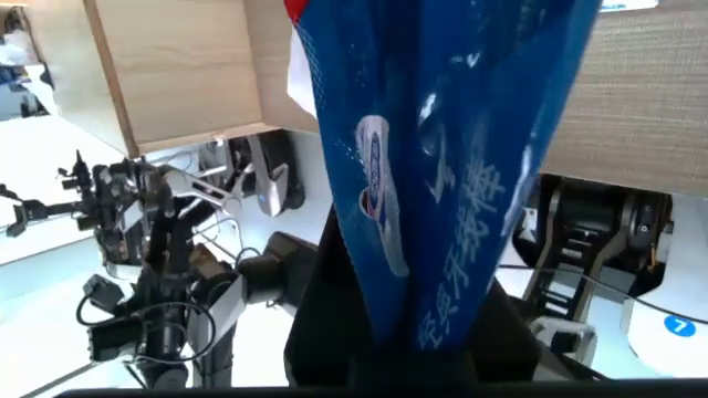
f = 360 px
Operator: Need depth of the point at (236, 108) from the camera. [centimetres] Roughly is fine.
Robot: approx. 72 cm
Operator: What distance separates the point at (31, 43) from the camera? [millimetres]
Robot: approx. 1317 mm
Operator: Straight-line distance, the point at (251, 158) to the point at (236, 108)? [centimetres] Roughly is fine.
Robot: approx. 133 cm
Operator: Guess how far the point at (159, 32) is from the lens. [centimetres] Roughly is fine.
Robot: approx. 60 cm
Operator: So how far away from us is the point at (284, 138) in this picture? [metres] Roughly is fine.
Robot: approx. 1.97 m
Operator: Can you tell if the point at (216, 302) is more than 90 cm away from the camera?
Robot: no
